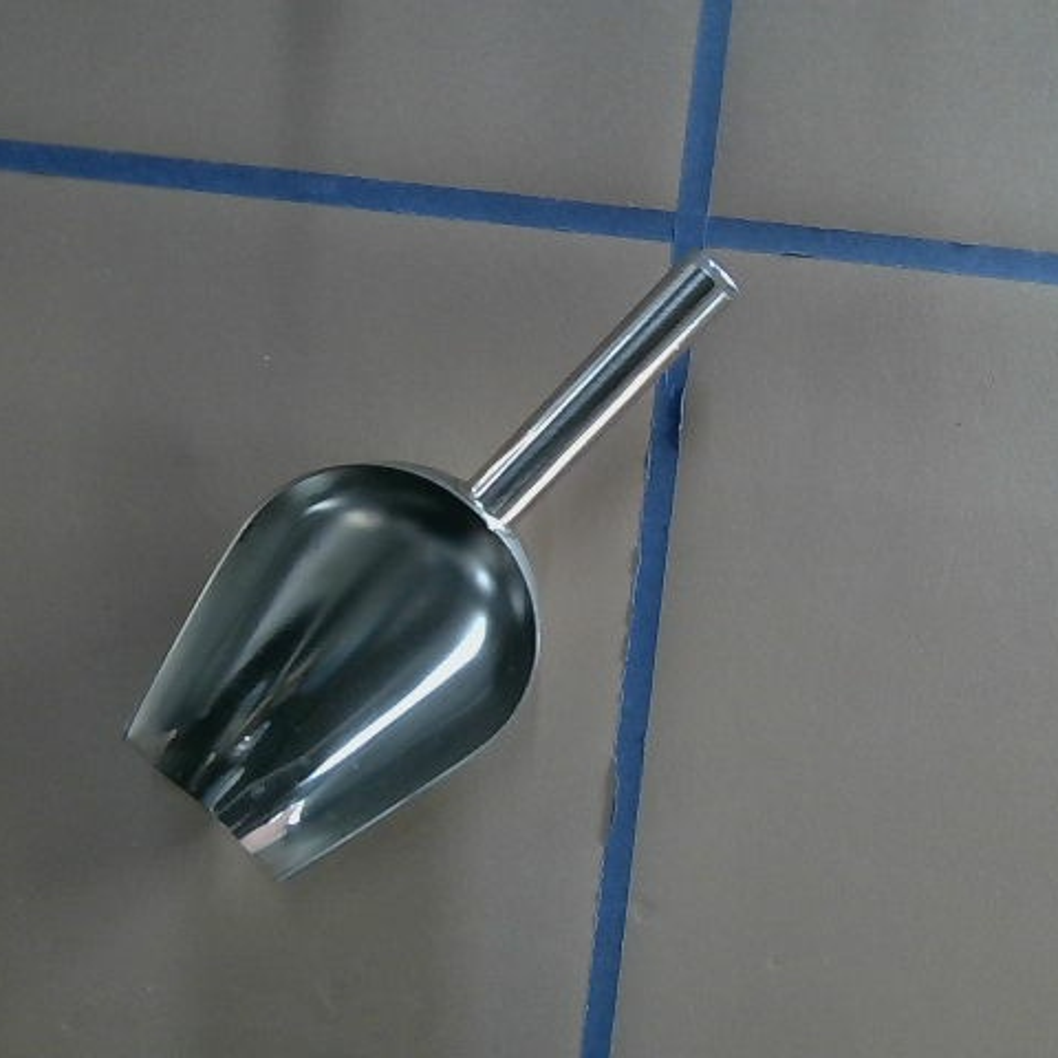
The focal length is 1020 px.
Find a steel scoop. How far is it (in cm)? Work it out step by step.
Pixel: (349, 662)
Edges: (208, 809), (709, 255)
Size in the image = sqrt((709 - 208)**2 + (809 - 255)**2) = 747 px
Physical size ~ 23.5 cm
Depth = focal length * physical size / size in the image = 1020 * 23.5 / 747 = 32.1 cm
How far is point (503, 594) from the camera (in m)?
0.307
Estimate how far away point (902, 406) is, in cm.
33.8
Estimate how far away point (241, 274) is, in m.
0.334
